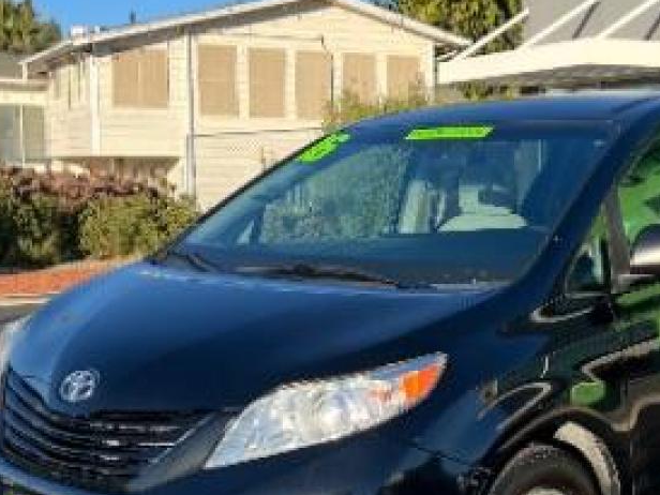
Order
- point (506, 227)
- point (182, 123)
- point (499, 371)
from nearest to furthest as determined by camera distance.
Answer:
point (499, 371)
point (506, 227)
point (182, 123)

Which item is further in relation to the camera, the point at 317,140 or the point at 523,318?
the point at 317,140

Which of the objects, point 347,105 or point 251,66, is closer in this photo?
point 347,105

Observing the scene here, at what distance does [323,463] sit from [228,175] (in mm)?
24770

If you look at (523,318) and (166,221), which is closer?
(523,318)

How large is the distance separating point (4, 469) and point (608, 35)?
42.5 ft

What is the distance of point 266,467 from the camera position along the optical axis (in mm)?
3028

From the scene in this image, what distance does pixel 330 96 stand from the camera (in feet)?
97.9

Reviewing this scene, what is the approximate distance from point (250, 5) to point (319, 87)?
2726mm

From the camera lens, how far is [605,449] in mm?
3602

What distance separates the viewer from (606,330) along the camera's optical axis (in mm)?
3658

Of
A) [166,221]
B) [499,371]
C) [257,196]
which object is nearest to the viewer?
[499,371]

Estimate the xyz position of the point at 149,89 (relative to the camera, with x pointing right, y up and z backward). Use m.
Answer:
(-4.13, 3.61, -28.51)

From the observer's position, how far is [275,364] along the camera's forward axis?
3.20m

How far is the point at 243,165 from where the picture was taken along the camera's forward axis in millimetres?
27963

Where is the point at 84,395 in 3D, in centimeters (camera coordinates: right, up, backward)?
(-67, -41, -333)

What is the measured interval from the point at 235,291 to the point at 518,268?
2.89 feet

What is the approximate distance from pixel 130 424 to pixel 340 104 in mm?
20895

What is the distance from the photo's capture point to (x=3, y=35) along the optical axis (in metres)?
73.1

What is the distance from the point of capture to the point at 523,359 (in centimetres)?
336

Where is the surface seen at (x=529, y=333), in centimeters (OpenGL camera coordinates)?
(57, -25, -343)

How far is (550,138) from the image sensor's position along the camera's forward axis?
4.29 metres

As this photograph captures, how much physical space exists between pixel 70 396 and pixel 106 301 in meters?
0.59
